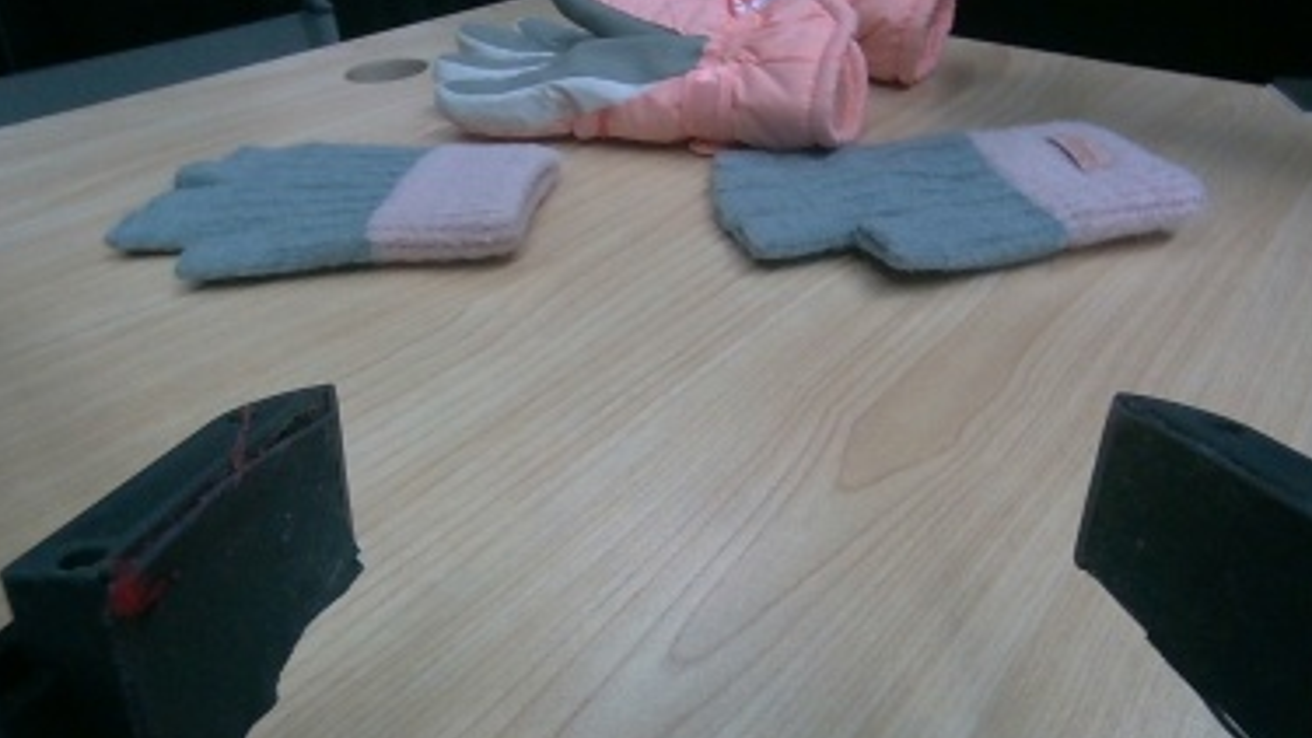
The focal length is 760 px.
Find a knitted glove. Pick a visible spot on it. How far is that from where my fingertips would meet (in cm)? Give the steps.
Where the fingertips would meet: pixel (708, 442), depth ≈ 11.4 cm
Knitted glove: pixel (316, 208), depth ≈ 27.7 cm
Forward = object depth − fingertip depth = 27.7 − 11.4 = 16.3 cm
Right of the fingertips ≈ -12.9 cm
Down from the fingertips ≈ -7.5 cm
Straight-line distance = √(forward² + right² + down²) = √(16.3² + (-12.9)² + (-7.5)²) = 22.1 cm
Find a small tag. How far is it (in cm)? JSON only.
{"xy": [1082, 152], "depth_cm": 28.2}
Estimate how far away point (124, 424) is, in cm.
20.2
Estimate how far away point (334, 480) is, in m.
0.083
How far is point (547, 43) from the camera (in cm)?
36.7
